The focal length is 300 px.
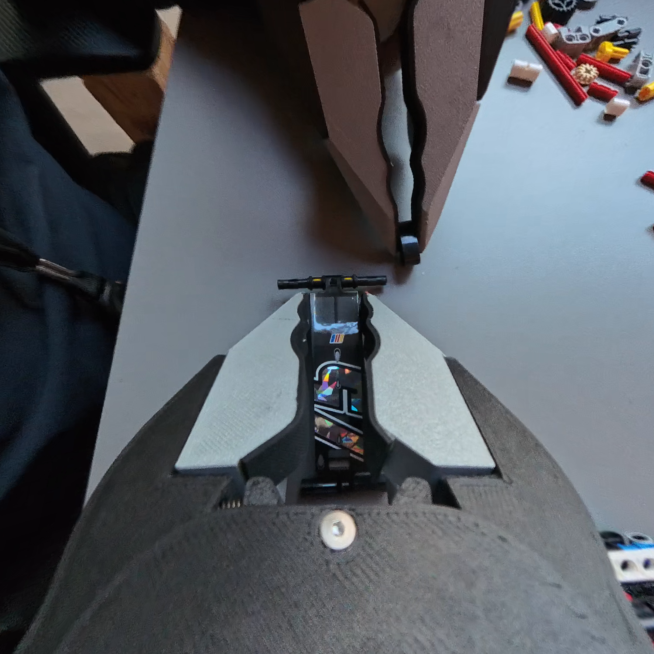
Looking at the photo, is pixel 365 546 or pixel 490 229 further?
pixel 490 229

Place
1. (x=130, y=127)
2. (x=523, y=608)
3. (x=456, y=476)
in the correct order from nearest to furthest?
(x=523, y=608) → (x=456, y=476) → (x=130, y=127)

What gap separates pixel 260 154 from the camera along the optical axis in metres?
0.184

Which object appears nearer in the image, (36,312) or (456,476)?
(456,476)

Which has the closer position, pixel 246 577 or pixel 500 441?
pixel 246 577

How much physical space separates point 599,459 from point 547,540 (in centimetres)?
12.0

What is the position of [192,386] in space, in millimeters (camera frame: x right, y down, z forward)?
(-37, 17, 84)

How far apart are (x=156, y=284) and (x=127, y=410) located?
68 millimetres

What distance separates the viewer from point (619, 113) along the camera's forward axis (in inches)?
6.50

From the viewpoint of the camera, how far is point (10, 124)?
0.181 metres

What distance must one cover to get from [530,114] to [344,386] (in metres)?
0.196

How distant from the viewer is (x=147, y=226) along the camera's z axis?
0.179m

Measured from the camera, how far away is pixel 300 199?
175 mm

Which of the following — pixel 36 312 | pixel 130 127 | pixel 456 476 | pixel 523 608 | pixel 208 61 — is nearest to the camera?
pixel 523 608

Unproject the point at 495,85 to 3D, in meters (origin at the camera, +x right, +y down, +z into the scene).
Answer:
(0.105, -0.150, 0.181)

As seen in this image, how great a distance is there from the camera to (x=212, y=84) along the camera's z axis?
0.199m

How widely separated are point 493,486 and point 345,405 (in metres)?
0.077

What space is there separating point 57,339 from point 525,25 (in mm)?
352

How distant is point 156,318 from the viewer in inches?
6.54

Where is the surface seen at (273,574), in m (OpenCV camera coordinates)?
(-0.008, 0.037, 0.045)

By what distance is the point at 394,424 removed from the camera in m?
0.072

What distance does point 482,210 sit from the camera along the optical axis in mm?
164

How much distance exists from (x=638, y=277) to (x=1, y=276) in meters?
0.331
